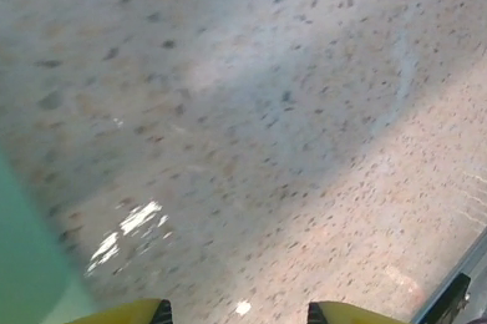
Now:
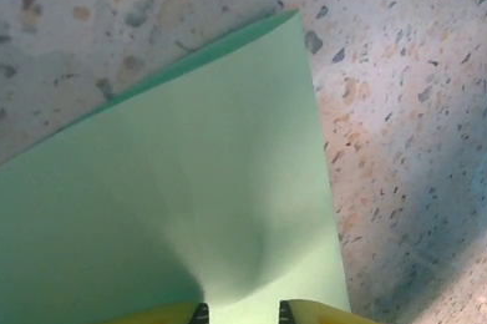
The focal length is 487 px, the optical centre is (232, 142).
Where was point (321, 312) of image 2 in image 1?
on the gripper
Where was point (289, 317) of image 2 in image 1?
on the gripper
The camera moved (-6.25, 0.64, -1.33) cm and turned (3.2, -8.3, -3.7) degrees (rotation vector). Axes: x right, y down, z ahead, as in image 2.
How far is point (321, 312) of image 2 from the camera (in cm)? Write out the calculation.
Same point in image 1: it moves with the camera, so can't triangulate
Depth ≈ 8.1 cm
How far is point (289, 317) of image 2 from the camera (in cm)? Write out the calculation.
Same point in image 1: it moves with the camera, so can't triangulate
Depth ≈ 8.3 cm
